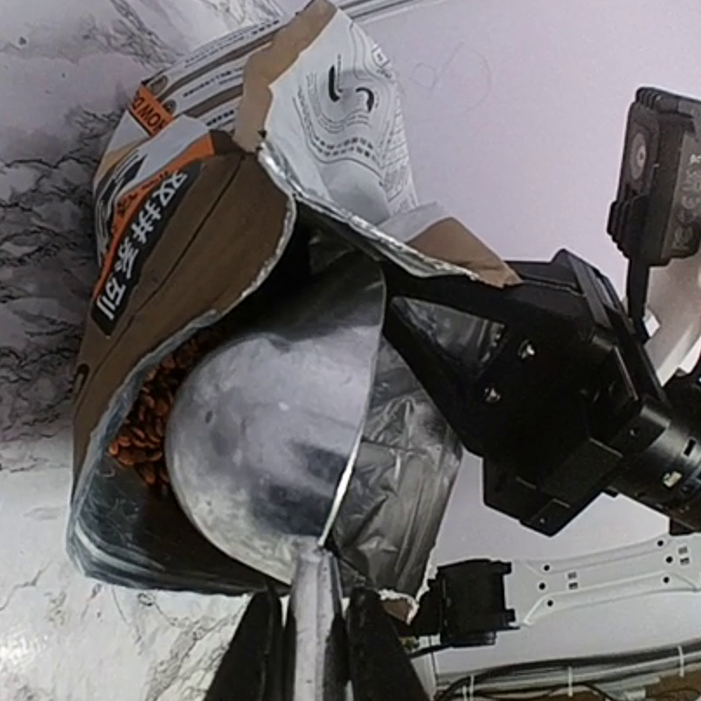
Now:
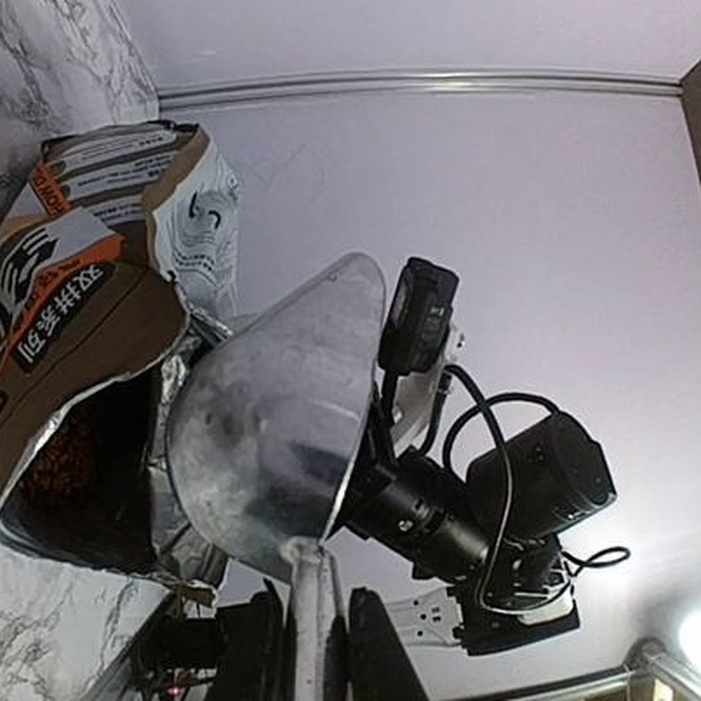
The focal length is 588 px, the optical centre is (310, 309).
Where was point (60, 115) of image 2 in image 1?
[173, 45]
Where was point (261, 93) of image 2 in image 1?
out of view
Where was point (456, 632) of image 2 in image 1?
out of view
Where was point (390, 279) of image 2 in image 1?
[585, 171]
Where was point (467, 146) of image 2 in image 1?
[636, 13]
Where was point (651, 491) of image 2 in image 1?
out of view
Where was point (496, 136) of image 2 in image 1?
out of view
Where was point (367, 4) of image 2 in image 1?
out of view
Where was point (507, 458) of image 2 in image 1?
out of view
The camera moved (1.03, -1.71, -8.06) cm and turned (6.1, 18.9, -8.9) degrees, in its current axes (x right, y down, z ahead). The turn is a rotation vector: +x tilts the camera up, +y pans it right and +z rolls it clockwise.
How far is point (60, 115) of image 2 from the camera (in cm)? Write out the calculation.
Same point in image 1: (173, 45)
Lens distortion: too large to triangulate
Depth by eye ≈ 47.3 cm
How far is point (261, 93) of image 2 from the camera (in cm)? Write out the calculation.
Same point in image 1: out of view, so can't triangulate
Depth by eye ≈ 91.8 cm
